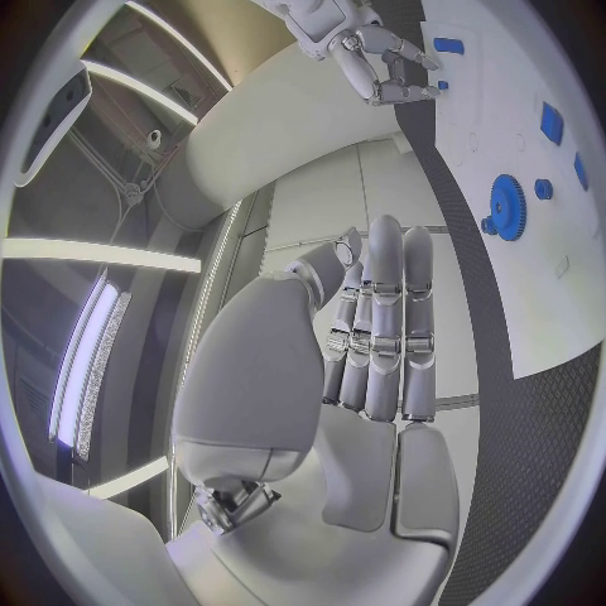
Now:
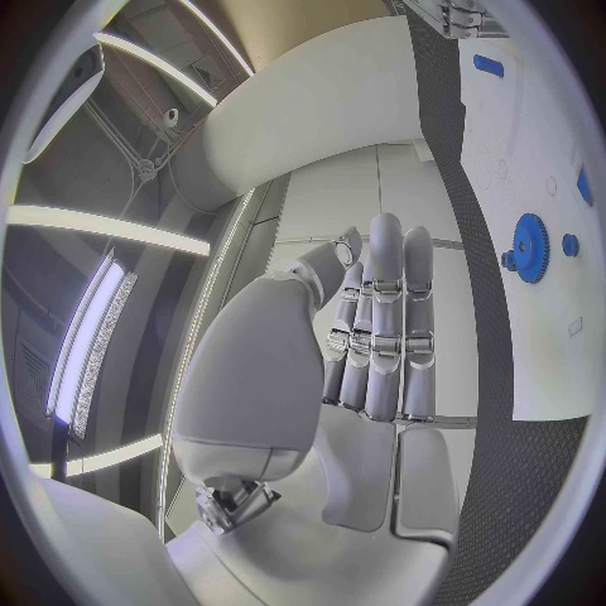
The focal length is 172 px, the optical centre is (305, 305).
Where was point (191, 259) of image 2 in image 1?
[183, 277]
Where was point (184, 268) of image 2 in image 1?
[177, 287]
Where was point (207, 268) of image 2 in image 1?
[200, 284]
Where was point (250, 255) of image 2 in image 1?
[241, 267]
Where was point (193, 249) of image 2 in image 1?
[185, 267]
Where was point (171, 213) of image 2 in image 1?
[160, 235]
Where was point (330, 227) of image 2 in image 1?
[317, 230]
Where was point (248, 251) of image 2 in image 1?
[239, 264]
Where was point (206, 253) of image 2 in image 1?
[198, 269]
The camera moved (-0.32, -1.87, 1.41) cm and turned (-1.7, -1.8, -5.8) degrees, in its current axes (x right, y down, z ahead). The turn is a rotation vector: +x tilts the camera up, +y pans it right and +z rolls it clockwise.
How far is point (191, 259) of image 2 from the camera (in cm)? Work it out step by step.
Same point in image 1: (183, 277)
Lens distortion: too large to triangulate
Depth ≈ 181.0 cm
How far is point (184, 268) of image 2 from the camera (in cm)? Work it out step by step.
Same point in image 1: (177, 287)
Lens distortion: too large to triangulate
Depth ≈ 176.0 cm
